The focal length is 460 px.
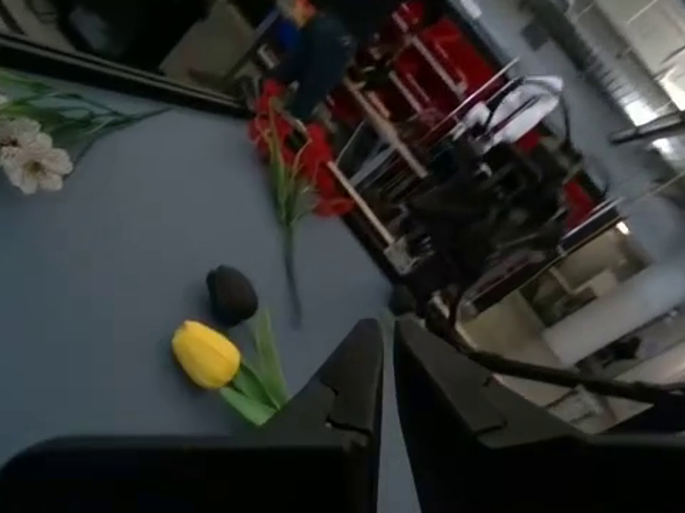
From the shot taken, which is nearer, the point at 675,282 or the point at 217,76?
the point at 217,76

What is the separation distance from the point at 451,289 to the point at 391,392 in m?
0.661

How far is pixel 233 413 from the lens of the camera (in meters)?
0.311

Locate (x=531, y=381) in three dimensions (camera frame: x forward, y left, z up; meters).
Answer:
(0.719, -0.297, -0.196)

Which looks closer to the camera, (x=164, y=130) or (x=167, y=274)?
(x=167, y=274)

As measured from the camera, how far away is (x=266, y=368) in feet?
1.106

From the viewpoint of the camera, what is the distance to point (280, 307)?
0.442 m

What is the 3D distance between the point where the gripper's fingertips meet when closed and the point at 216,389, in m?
0.226

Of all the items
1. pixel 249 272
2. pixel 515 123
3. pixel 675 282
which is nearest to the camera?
pixel 249 272

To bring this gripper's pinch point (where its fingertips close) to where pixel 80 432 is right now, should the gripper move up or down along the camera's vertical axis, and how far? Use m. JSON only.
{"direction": "down", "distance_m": 0.067}

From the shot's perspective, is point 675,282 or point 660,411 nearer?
point 660,411

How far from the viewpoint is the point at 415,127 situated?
10.697ft

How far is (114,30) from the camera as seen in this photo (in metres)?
2.270

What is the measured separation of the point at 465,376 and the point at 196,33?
4.221m

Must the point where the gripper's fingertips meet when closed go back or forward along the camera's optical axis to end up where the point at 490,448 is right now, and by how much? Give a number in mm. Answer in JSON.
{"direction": "back", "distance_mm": 58}

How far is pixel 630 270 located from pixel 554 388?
420.5 cm

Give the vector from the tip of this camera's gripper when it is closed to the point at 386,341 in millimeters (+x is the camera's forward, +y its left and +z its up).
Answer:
(463, -43, -85)

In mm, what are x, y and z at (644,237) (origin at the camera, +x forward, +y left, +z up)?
(4139, -2737, 174)

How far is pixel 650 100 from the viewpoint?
390.3 cm

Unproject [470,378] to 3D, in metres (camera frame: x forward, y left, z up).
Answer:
(0.073, -0.020, -0.019)

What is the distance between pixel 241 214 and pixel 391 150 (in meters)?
2.799

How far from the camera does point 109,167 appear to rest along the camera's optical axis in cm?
37.6

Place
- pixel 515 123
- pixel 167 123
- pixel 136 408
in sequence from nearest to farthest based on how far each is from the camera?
pixel 136 408, pixel 167 123, pixel 515 123

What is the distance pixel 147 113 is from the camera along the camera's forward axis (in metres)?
0.482

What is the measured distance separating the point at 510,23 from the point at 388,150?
212.4 cm

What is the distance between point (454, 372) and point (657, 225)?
491.3cm

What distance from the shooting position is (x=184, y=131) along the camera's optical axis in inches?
20.41
